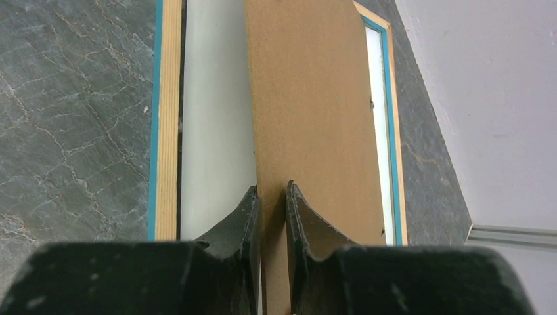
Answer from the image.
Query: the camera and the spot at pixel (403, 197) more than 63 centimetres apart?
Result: No
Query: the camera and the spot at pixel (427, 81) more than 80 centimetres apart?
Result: No
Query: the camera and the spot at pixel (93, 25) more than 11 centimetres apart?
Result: Yes
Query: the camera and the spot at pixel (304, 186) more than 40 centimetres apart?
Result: No
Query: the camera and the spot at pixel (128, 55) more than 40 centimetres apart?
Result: No
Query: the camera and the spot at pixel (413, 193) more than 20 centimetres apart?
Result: Yes
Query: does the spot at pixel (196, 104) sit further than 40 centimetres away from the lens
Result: No
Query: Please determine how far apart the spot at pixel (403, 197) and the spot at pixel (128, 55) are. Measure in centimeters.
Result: About 37.7 centimetres
